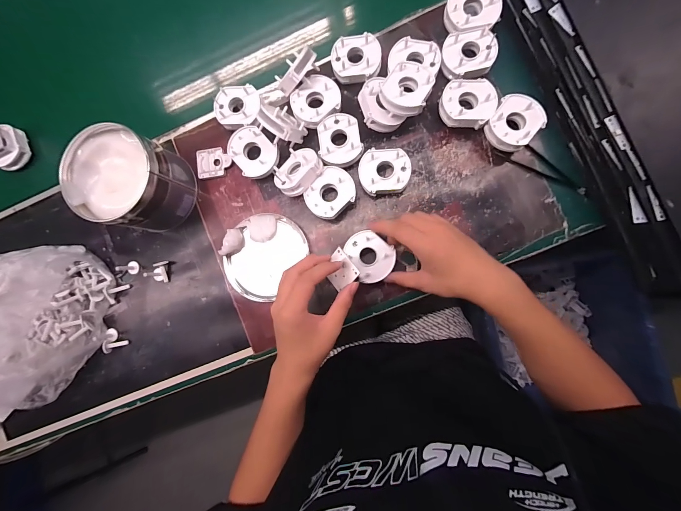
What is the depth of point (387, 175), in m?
0.404
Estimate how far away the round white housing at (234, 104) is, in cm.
45.5
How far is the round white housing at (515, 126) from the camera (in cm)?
40.1
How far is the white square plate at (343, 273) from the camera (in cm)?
36.4
